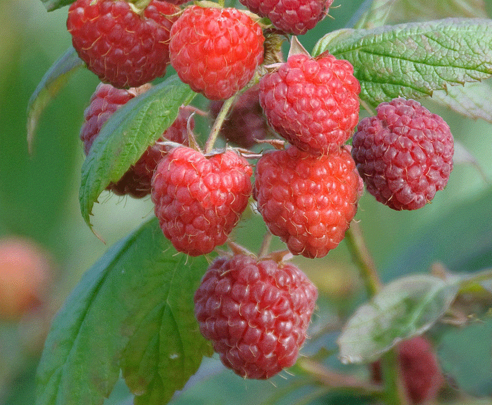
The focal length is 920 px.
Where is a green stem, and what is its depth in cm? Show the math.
Position in the image: (363, 258)
Edge pixels: (350, 223), (375, 294)
Size in pixels = √((375 − 350)² + (294 − 223)²) = 75 px
Real size ≈ 1.4 cm
Depth = focal length × real size / size in pixels = 920 × 1.4 / 75 = 17.2 cm
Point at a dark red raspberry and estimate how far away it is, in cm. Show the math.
Position in the image: (255, 313)
Edge pixels: (222, 256), (283, 368)
Size in pixels = √((283 − 222)² + (368 − 256)²) = 128 px
Real size ≈ 2.1 cm
Depth = focal length × real size / size in pixels = 920 × 2.1 / 128 = 15.1 cm
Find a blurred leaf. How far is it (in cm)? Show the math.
Position in the image: (130, 137)
Edge pixels: (79, 199), (178, 78)
Size in pixels = √((178 − 79)² + (199 − 78)²) = 156 px
Real size ≈ 2.5 cm
Depth = focal length × real size / size in pixels = 920 × 2.5 / 156 = 14.7 cm
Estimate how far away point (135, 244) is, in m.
0.176
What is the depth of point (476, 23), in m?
0.140
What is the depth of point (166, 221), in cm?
14.0
